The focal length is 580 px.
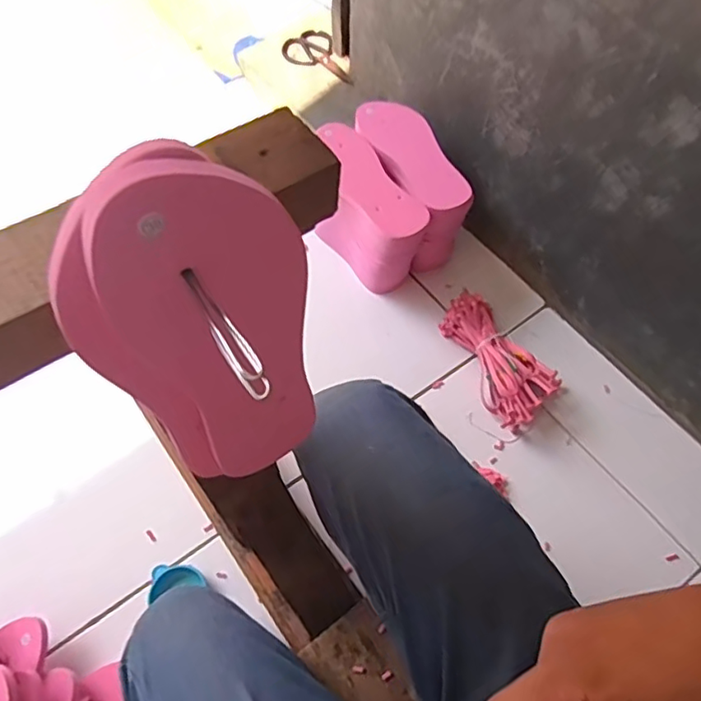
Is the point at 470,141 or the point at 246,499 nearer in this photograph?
the point at 246,499

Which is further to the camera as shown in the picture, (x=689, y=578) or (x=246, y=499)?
(x=689, y=578)

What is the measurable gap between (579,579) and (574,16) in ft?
2.165

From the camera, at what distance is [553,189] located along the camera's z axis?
0.794 m

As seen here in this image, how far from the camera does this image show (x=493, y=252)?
0.956 metres

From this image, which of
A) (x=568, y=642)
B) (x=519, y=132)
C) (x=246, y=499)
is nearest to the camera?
(x=568, y=642)

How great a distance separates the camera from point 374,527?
1.492ft

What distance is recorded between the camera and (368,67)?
3.286ft

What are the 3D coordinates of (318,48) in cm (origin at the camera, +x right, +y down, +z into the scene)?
(-6.3, -58.4, 112.7)

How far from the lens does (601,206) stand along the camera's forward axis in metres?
0.742

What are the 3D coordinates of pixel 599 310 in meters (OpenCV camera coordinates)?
(0.356, -0.057, 0.831)

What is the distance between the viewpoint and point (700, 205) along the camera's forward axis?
62.6 cm

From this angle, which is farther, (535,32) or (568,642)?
(535,32)

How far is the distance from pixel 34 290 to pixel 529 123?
2.279 ft

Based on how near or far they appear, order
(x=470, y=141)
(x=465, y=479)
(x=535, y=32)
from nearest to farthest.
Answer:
(x=465, y=479) → (x=535, y=32) → (x=470, y=141)

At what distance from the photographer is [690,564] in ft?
2.371

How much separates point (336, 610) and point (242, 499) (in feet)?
0.552

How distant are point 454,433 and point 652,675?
58.4 cm

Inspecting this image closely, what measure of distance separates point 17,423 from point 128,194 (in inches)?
32.14

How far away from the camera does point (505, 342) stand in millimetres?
835

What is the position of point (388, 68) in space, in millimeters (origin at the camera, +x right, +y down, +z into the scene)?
(63, -461, 952)

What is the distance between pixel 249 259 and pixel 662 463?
0.718m

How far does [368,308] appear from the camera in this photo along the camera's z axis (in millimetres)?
940
